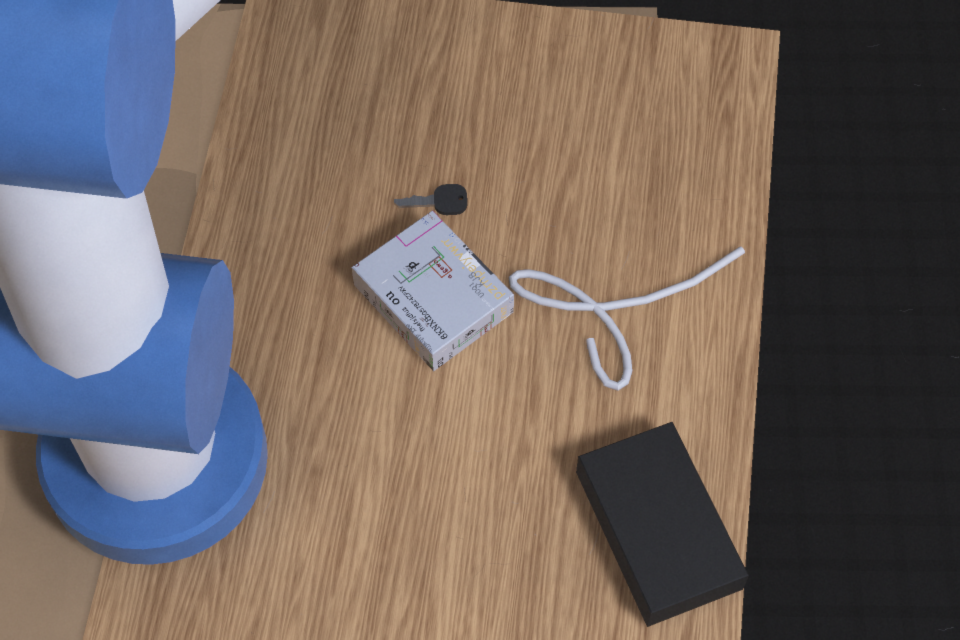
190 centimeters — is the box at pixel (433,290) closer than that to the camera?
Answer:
yes
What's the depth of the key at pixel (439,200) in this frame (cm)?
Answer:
Looking through the camera, the key at pixel (439,200) is about 116.7 centimeters away.
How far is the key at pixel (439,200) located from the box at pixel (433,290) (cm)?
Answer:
The straight-line distance between the key at pixel (439,200) and the box at pixel (433,290) is 8.7 centimeters.
